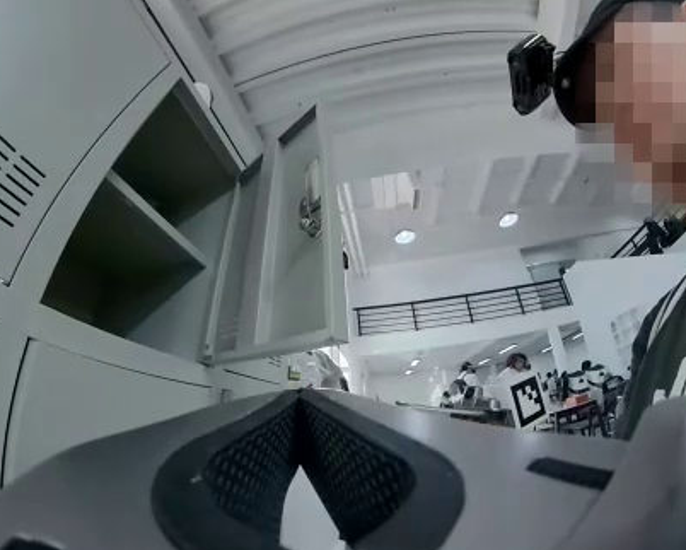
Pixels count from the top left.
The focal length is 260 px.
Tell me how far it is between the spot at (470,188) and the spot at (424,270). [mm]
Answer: 2441 millimetres
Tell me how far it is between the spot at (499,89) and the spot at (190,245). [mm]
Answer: 1947 millimetres
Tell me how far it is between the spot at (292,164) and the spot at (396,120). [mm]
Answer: 1474 millimetres
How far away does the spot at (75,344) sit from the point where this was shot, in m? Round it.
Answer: It's about 0.15 metres away.
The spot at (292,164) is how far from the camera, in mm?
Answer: Maybe 395 millimetres.
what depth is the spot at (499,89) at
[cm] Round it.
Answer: Approximately 135 centimetres.
